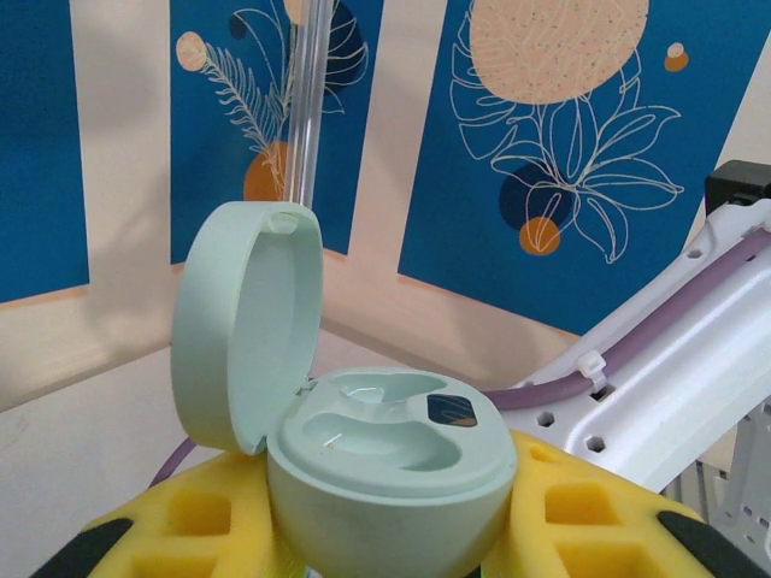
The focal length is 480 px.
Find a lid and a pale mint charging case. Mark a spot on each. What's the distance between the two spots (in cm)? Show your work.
Lid: at (247, 316), depth: about 8.6 cm
Pale mint charging case: at (429, 444), depth: about 7.3 cm
Gap in the image plane: about 3.7 cm
Depth gap = 8.6 - 7.3 = 1.3 cm
Distance = sqrt(gap in the image plane^2 + depth gap^2) = sqrt(3.7^2 + 1.3^2) = 3.9 cm
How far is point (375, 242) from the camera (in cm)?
88.3
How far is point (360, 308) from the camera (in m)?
0.93
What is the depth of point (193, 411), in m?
0.06
